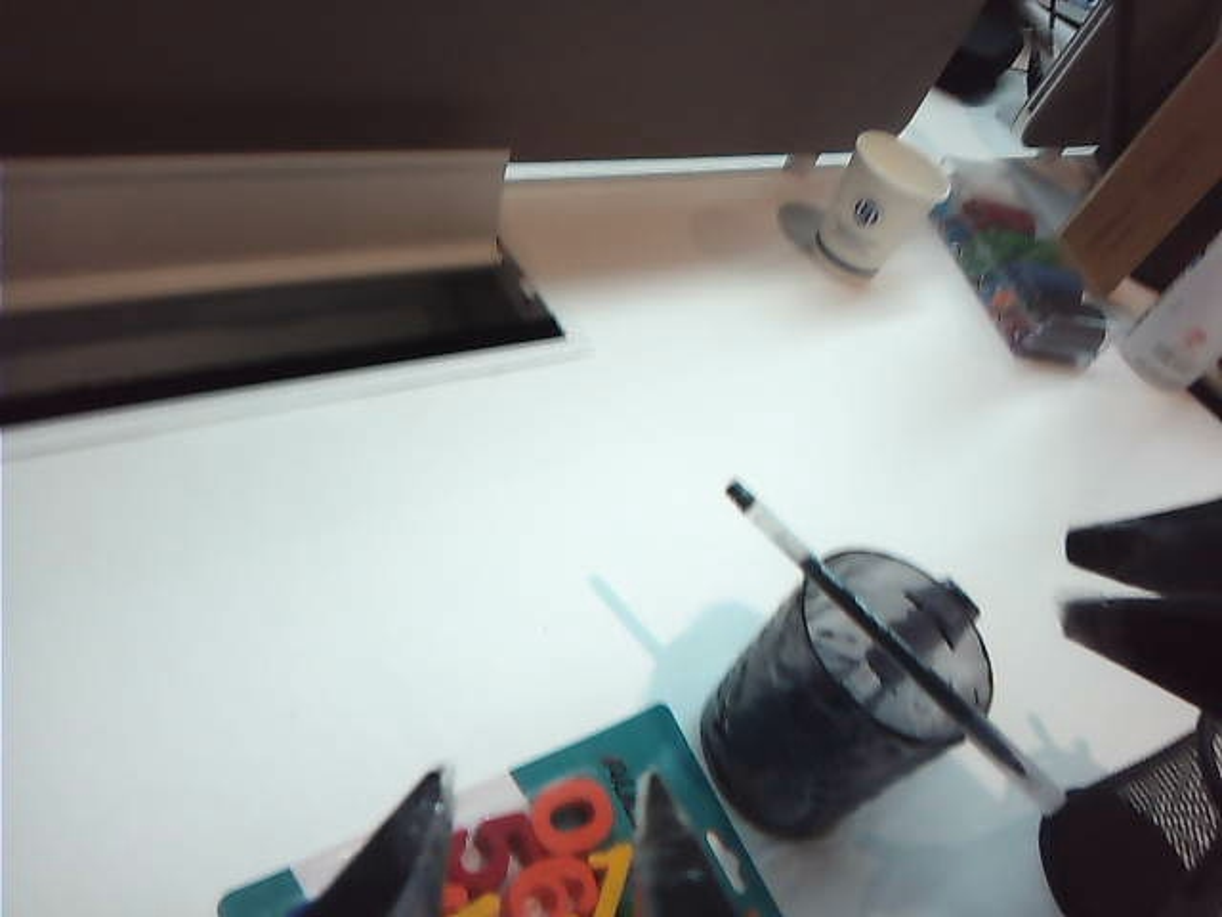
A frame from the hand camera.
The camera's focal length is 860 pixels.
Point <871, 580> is 0.088m above the tabletop.
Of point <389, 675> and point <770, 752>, point <770, 752> is higher.
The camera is 0.326m above the tabletop.
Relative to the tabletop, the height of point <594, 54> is 0.099m.
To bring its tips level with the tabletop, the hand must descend 0.232m.
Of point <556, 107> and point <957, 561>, point <957, 561> is lower.
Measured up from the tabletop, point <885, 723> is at 0.098m.
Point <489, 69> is 0.087m above the tabletop.
